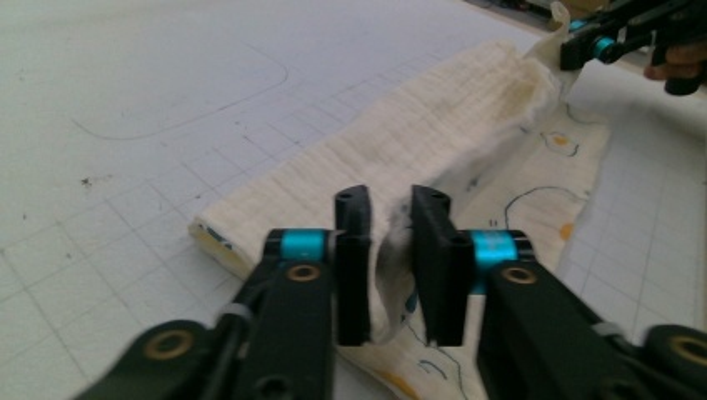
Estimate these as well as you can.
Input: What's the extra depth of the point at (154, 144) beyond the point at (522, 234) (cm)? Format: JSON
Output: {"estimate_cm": 11.7}
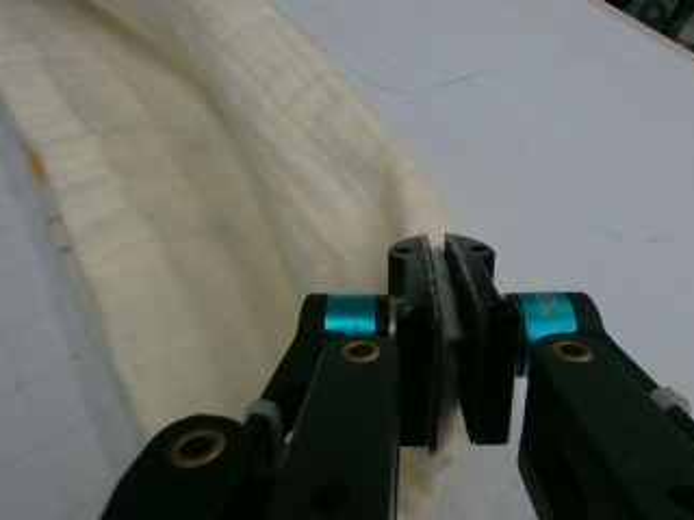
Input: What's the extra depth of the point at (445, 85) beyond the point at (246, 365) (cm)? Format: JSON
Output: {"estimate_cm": 10.4}
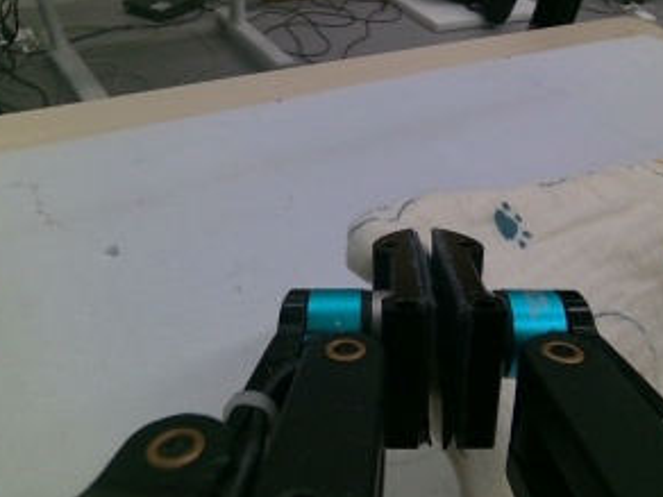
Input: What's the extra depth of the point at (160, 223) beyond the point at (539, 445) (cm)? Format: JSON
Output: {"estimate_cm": 16.7}
